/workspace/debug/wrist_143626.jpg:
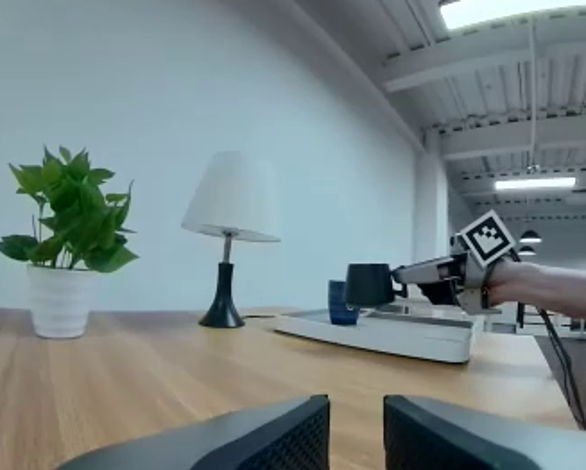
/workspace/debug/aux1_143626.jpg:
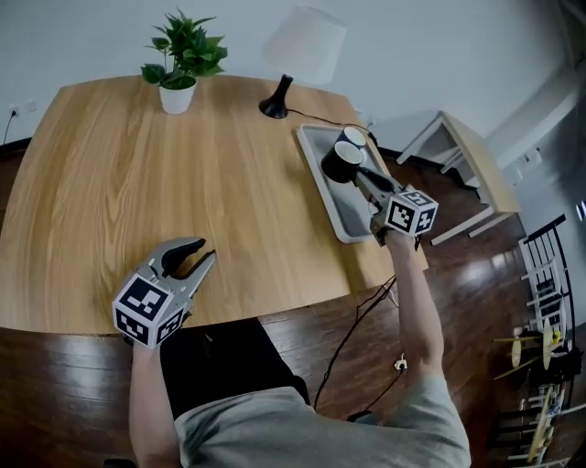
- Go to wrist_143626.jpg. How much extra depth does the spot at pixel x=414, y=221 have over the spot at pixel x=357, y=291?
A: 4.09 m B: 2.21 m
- B
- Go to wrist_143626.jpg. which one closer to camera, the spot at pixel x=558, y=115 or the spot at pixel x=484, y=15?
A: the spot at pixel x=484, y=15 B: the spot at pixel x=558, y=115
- A
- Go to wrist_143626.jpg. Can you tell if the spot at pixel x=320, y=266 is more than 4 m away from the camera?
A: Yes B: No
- B
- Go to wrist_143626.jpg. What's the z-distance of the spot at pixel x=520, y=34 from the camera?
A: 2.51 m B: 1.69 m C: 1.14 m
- C
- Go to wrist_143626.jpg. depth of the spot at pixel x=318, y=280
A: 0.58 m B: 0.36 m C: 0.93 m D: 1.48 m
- D
